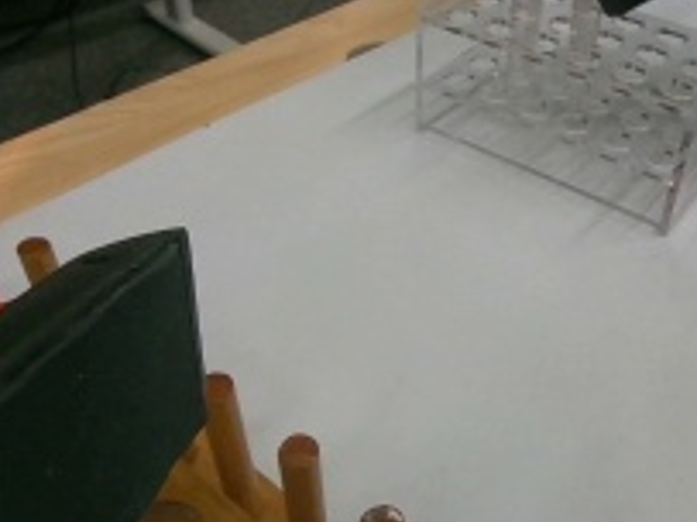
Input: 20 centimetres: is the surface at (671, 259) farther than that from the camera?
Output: Yes
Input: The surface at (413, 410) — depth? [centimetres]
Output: About 28.3 centimetres
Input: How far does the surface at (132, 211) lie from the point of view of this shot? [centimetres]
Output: About 38.4 centimetres
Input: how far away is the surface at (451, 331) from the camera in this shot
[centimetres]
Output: About 31.0 centimetres
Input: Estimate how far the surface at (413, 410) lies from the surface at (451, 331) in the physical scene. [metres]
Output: About 0.042 metres
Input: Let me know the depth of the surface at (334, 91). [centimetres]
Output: About 45.7 centimetres
